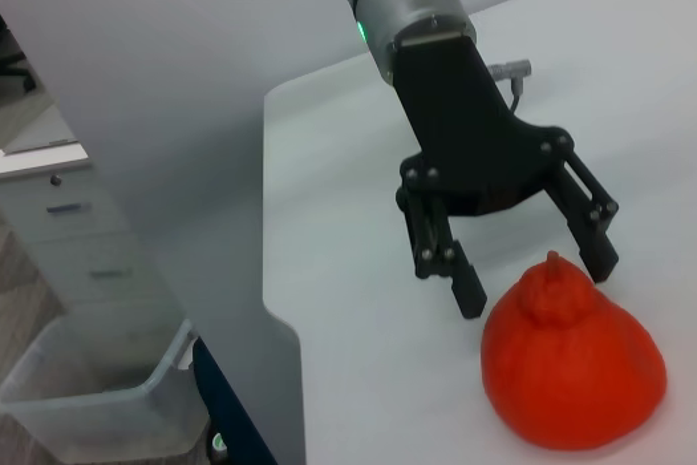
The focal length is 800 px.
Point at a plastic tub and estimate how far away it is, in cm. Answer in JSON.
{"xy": [124, 411], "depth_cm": 152.7}
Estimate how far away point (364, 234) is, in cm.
56.9
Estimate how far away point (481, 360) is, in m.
0.396
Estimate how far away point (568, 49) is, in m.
0.717
